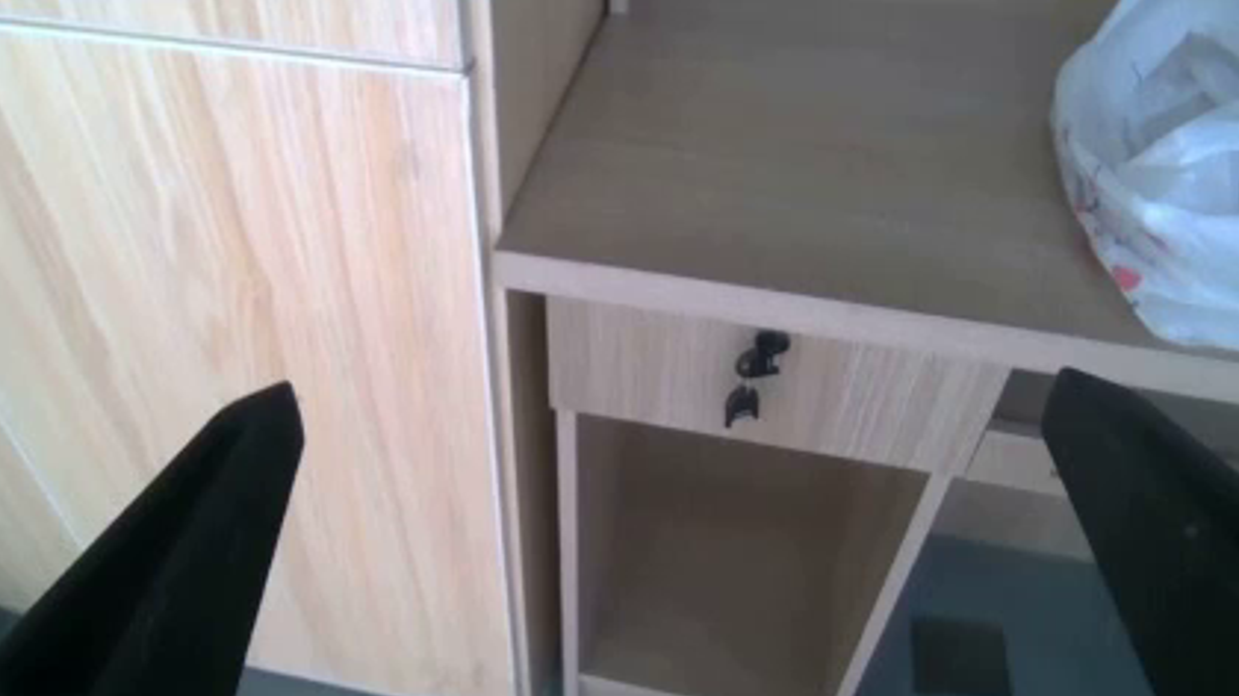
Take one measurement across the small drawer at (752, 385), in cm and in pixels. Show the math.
True size ~ 28.8 cm
Endpoints: (551, 355), (985, 420)
Apparent size = sqrt((985 - 551)**2 + (420 - 355)**2) = 439 px
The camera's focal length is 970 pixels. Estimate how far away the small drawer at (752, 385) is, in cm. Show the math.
Distance from the camera = focal length * true size / apparent size = 970 * 28.8 / 439 = 63.6 cm
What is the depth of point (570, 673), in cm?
100.9
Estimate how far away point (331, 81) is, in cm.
52.7
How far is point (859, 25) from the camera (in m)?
0.770
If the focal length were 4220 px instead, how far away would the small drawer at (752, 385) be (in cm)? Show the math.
Distance from the camera = focal length * true size / apparent size = 4220 * 28.8 / 439 = 276.8 cm
